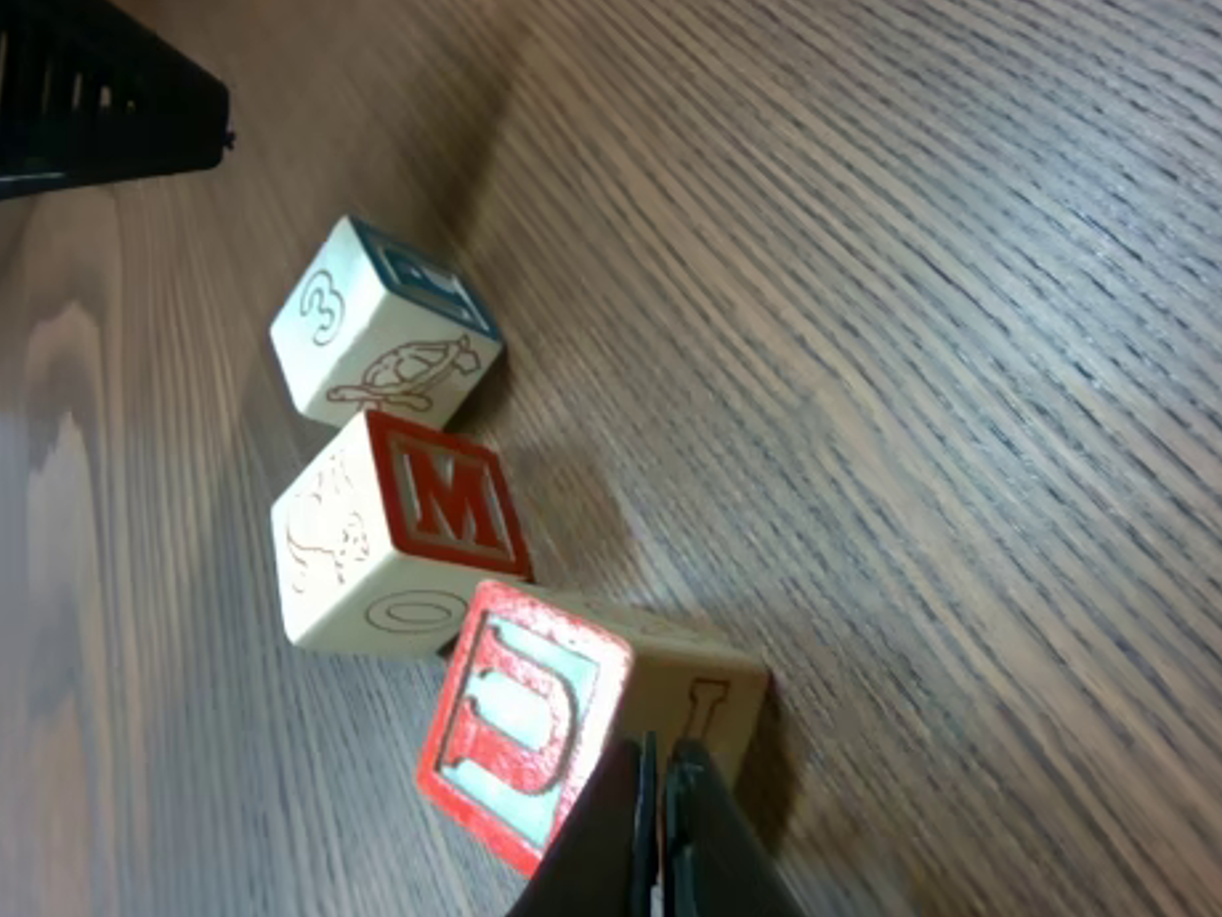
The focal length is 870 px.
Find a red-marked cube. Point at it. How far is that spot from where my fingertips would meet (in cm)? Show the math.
Where the fingertips would meet: pixel (656, 779), depth ≈ 9.5 cm
Red-marked cube: pixel (391, 516), depth ≈ 13.4 cm
Forward = object depth − fingertip depth = 13.4 − 9.5 = 3.9 cm
Right of the fingertips ≈ -4.1 cm
Down from the fingertips ≈ -2.6 cm
Straight-line distance = √(forward² + right² + down²) = √(3.9² + (-4.1)² + (-2.6)²) = 6.2 cm
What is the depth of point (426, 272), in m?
0.174
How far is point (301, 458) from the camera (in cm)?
21.5
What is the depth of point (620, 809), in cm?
7.4
